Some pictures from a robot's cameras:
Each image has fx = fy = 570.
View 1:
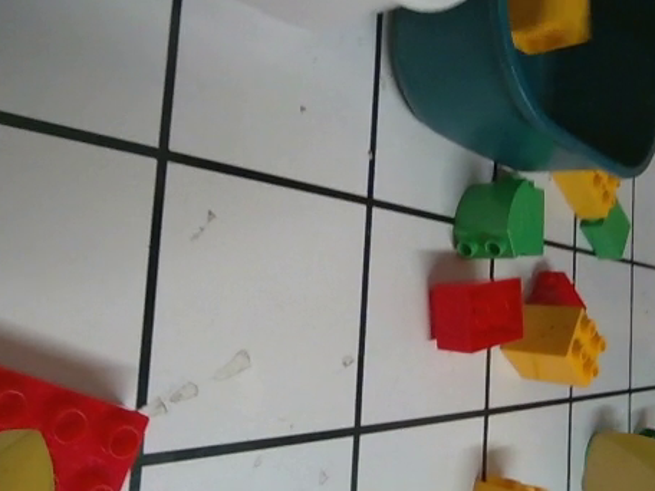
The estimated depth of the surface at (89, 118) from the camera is 17 cm.
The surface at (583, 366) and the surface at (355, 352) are 14 cm apart.
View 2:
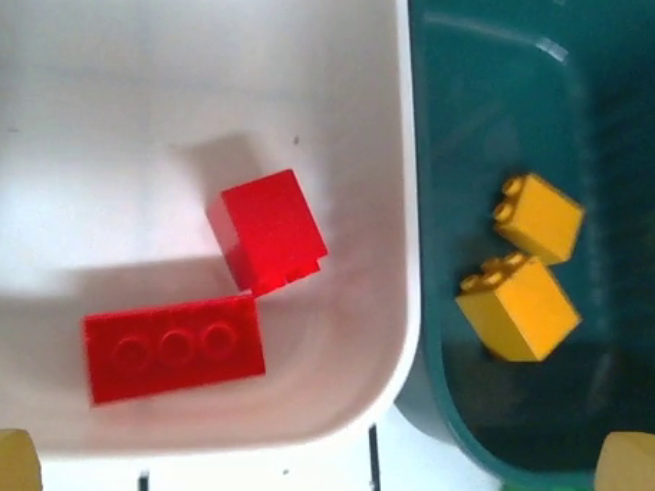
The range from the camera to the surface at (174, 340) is 21 cm.
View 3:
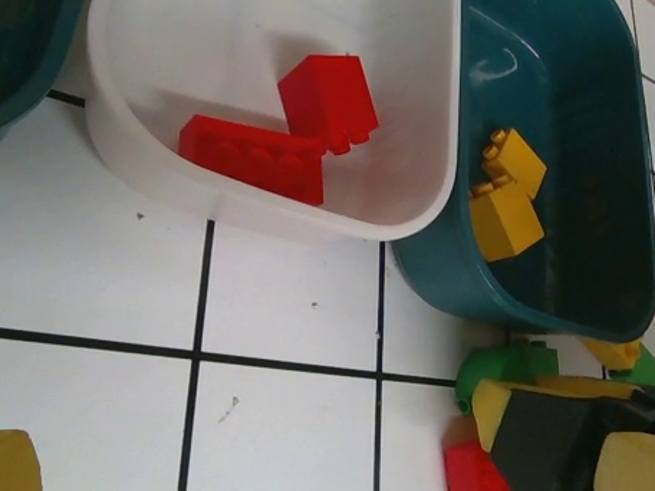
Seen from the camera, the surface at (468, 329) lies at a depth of 34 cm.
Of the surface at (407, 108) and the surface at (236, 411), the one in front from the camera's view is the surface at (236, 411).
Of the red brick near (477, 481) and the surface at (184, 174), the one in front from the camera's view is the surface at (184, 174).
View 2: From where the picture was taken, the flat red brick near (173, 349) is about 21 cm away.
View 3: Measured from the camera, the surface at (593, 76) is 40 cm away.
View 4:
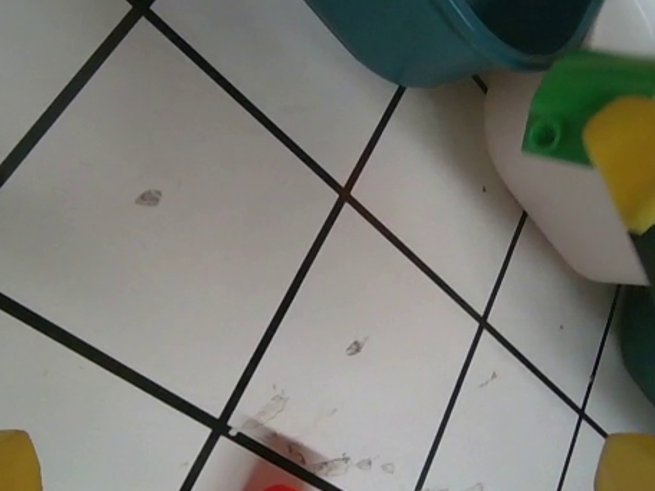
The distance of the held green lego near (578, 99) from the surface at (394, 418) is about 14 cm.
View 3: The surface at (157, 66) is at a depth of 26 cm.
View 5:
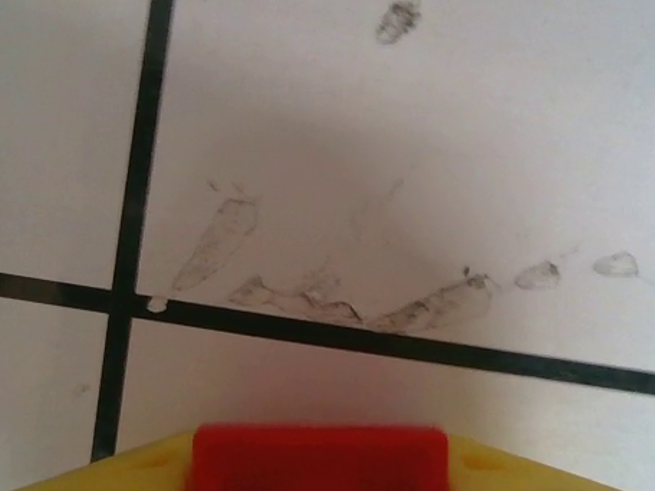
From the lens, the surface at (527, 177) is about 9 cm away.
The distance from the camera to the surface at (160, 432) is 9 cm.
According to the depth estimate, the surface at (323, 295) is 9 cm from the camera.
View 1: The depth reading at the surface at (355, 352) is 25 cm.
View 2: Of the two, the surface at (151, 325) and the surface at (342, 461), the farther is the surface at (342, 461).
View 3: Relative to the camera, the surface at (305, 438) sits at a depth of 26 cm.
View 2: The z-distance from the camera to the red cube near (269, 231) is 22 cm.
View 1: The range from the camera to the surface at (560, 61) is 35 cm.
